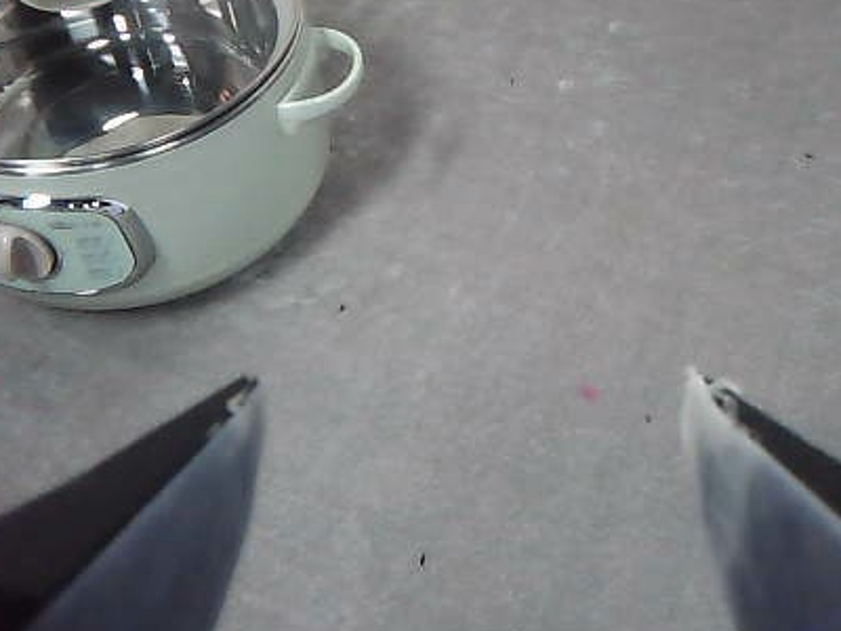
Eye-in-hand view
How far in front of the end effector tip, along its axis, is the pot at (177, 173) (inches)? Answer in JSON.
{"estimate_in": 14}
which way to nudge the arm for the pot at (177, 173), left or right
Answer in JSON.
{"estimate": "left"}
